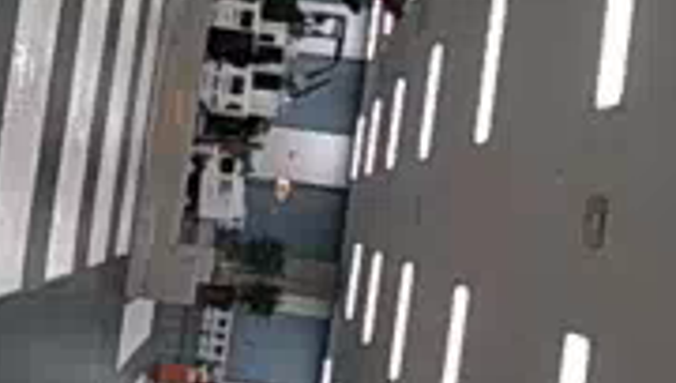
| range to the spot at (x=490, y=148) | 21.0 ft. |
| range the spot at (x=490, y=148) to the spot at (x=636, y=313) | 9.3 ft. |
| the spot at (x=625, y=170) ↔ the spot at (x=13, y=16) distance | 9.3 ft. |
| deeper of the spot at (x=313, y=99) and the spot at (x=125, y=381) | The spot at (x=313, y=99). |
| depth reading for the spot at (x=13, y=16) | 9.6 ft. |
